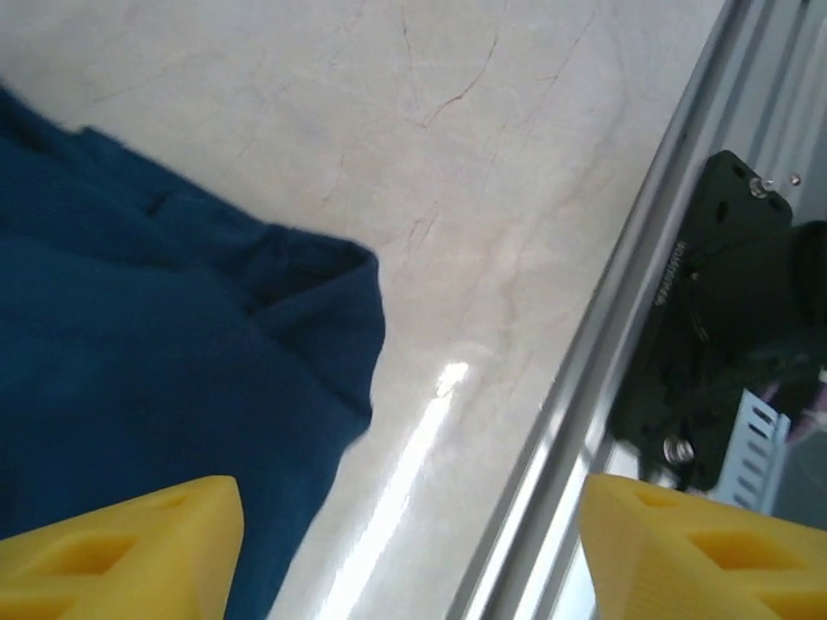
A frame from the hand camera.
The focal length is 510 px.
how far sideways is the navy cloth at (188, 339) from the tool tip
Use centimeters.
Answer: left 8.0 centimeters
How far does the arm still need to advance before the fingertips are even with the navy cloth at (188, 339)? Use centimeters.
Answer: roughly 9.3 centimeters
